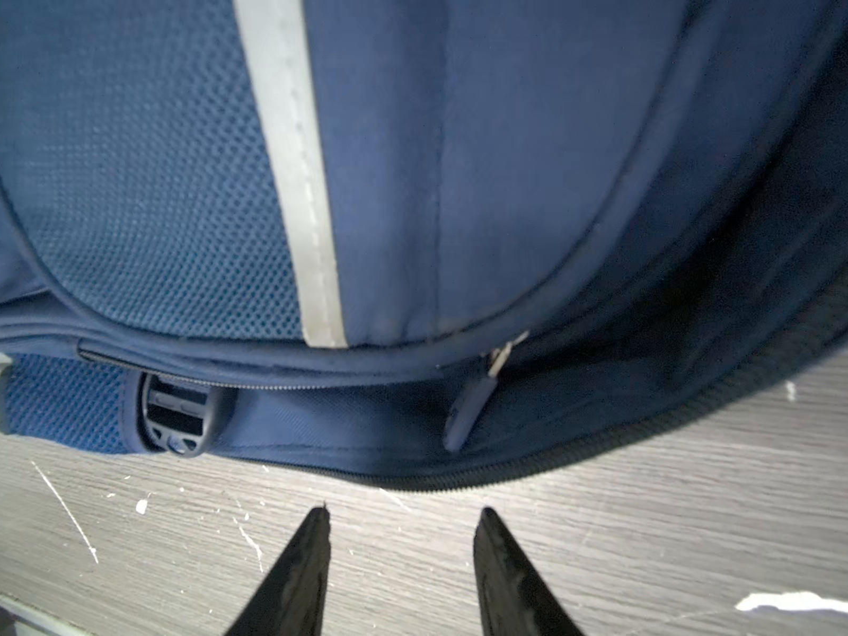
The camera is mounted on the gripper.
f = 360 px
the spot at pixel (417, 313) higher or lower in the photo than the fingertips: Higher.
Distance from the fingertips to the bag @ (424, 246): 0.069 m.
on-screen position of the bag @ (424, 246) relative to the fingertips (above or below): Above.
